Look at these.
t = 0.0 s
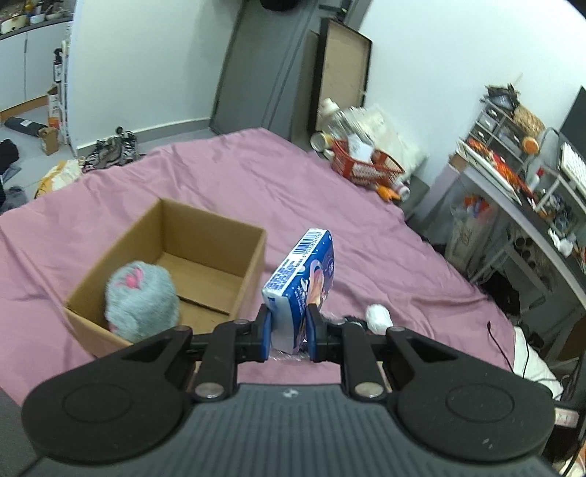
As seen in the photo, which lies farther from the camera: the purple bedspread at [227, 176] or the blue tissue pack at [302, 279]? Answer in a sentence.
Comparing the blue tissue pack at [302, 279] and the purple bedspread at [227, 176], the more distant object is the purple bedspread.
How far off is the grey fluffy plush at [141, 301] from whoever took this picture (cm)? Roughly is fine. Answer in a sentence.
In camera coordinates, the grey fluffy plush at [141, 301] has a depth of 24 centimeters.
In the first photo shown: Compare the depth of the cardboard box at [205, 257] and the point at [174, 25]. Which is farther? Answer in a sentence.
Of the cardboard box at [205, 257] and the point at [174, 25], the more distant from the viewpoint is the point at [174, 25].
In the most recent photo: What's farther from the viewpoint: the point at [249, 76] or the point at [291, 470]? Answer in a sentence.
Of the point at [249, 76] and the point at [291, 470], the more remote from the camera is the point at [249, 76].
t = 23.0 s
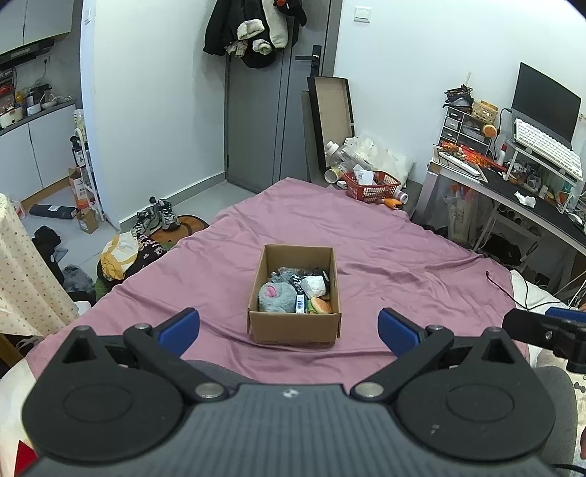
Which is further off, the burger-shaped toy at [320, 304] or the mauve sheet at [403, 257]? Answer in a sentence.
Comparing the burger-shaped toy at [320, 304] with the mauve sheet at [403, 257], the object at greater depth is the mauve sheet.
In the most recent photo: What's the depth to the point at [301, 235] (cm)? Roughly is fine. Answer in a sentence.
The depth of the point at [301, 235] is 75 centimeters.
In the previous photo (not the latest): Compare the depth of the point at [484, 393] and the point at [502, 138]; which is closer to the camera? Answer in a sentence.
In the depth comparison of the point at [484, 393] and the point at [502, 138], the closer one is the point at [484, 393].
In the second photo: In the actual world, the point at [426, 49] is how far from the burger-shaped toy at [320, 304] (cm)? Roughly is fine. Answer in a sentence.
The direct distance between the point at [426, 49] and the burger-shaped toy at [320, 304] works out to 116 centimeters.
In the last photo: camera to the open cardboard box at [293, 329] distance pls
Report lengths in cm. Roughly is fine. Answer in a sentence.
The open cardboard box at [293, 329] lies at roughly 44 centimeters from the camera.
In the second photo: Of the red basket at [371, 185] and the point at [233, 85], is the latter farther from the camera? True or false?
True.
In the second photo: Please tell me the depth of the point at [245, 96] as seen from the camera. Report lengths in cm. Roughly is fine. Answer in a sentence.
Along the camera's viewing axis, the point at [245, 96] is 153 centimeters out.
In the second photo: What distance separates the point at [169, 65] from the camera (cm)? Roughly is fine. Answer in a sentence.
The depth of the point at [169, 65] is 116 centimeters.
